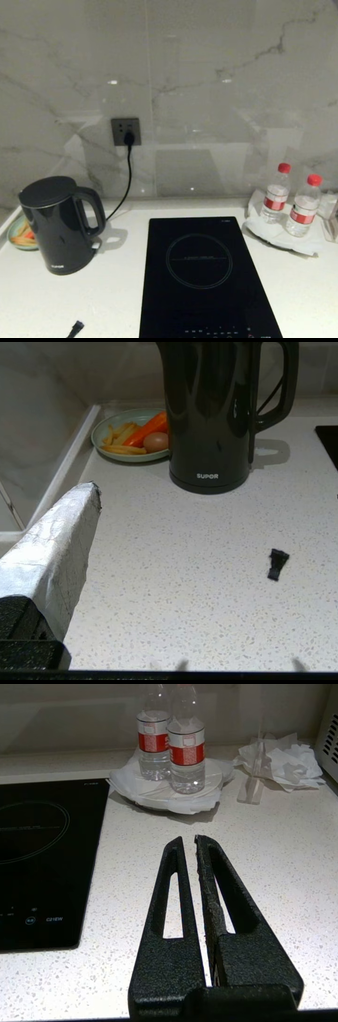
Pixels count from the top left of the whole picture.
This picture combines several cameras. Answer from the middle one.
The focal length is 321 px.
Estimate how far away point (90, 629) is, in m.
0.355
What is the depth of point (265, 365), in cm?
66.5
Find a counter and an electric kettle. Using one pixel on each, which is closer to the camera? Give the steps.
Counter: at (182, 601), depth: about 37.8 cm
Electric kettle: at (207, 410), depth: about 44.0 cm
Compare the depths: 37.8 < 44.0
Closer to the camera: counter
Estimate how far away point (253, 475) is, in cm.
56.0
